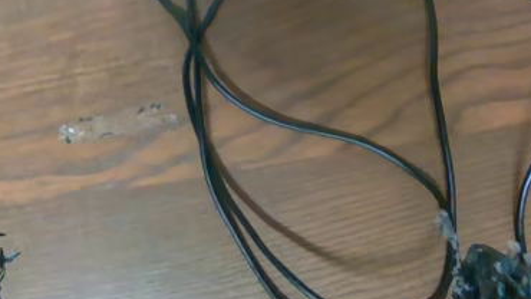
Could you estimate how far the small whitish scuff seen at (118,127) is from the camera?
31.3 centimetres.

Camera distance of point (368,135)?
32.2 centimetres.

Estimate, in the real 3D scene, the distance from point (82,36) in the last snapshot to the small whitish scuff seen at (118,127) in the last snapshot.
7.4 centimetres.

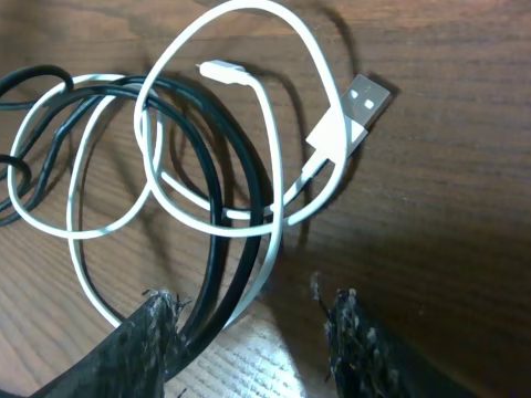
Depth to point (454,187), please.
9.8 centimetres.

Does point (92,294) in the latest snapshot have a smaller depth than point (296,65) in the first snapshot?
Yes.

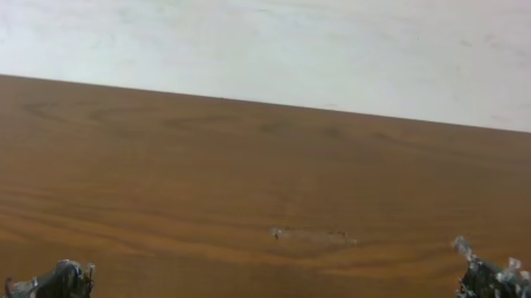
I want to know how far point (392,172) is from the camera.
47.9 centimetres.

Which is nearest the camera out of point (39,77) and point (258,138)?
Point (258,138).

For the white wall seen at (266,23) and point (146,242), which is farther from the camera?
The white wall seen at (266,23).

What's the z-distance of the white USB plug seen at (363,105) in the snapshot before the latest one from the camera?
11.0 centimetres.

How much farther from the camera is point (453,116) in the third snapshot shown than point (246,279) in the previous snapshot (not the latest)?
50.7 centimetres.

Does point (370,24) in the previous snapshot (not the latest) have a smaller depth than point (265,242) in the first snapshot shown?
Yes.

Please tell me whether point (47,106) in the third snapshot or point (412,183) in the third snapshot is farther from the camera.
Point (47,106) in the third snapshot.

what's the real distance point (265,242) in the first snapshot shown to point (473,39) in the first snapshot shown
20.2 centimetres.

